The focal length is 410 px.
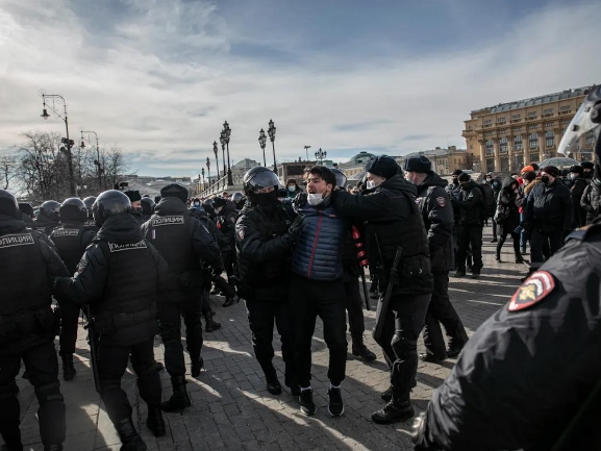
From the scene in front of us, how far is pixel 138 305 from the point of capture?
3.40 meters

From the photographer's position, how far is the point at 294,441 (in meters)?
3.44

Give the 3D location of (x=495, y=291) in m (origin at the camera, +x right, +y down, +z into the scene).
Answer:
(3.69, 1.24, 7.96)

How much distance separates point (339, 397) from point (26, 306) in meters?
2.79

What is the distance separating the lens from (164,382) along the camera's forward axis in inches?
189

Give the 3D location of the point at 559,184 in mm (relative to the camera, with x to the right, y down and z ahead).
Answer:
(4759, -747, 7765)

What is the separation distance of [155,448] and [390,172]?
311 cm

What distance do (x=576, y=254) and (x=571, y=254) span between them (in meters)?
0.01

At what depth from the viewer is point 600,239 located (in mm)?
1075

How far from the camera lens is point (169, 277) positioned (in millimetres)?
3743

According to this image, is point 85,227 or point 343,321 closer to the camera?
point 343,321

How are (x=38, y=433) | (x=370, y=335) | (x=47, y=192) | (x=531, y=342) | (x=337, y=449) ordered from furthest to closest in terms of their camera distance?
1. (x=47, y=192)
2. (x=370, y=335)
3. (x=38, y=433)
4. (x=337, y=449)
5. (x=531, y=342)

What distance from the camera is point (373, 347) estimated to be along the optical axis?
5.47 meters

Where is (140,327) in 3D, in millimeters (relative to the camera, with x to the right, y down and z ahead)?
(-1344, 854, 3403)

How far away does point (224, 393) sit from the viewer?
4425mm

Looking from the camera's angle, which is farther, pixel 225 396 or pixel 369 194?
pixel 225 396

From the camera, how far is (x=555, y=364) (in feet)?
3.48

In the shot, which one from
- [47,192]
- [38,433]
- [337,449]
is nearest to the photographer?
[337,449]

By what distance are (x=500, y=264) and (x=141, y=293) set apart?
954 cm

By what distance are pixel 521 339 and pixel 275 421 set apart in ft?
10.4

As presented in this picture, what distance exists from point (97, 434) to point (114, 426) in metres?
0.31

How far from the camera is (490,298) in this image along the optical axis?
749 cm

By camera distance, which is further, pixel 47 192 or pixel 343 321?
pixel 47 192
